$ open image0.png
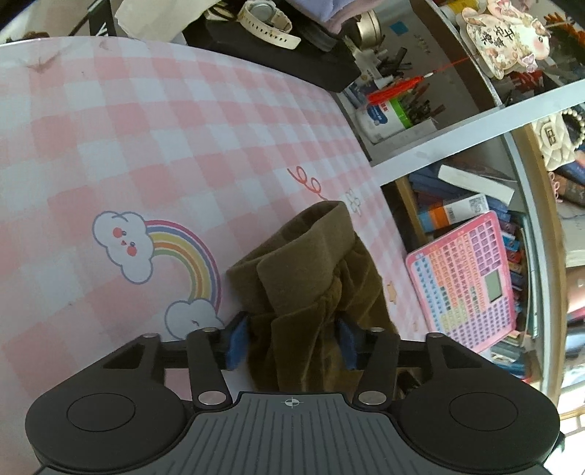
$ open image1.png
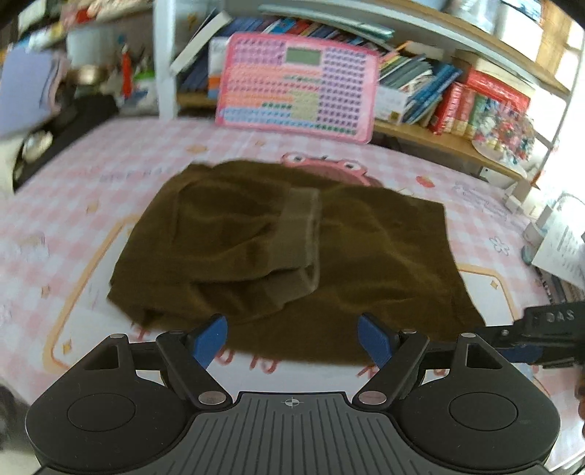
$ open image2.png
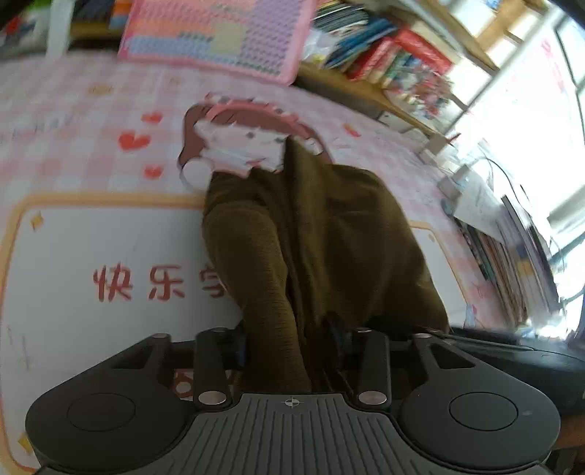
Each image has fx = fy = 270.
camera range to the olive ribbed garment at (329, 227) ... 167 millimetres.
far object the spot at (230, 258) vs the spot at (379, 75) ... The spot at (379, 75).
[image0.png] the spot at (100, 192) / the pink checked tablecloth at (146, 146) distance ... 46 millimetres.
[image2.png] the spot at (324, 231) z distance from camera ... 164 millimetres.
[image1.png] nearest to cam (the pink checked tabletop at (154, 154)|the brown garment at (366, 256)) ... The brown garment.
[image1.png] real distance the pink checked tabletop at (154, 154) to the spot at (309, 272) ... 370 millimetres.
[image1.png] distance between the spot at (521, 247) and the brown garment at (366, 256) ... 339 millimetres.
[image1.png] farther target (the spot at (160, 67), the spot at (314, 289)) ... The spot at (160, 67).
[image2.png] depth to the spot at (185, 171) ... 225 millimetres.
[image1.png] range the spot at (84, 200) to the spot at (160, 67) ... 354 millimetres.
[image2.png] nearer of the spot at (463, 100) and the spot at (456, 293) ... The spot at (456, 293).
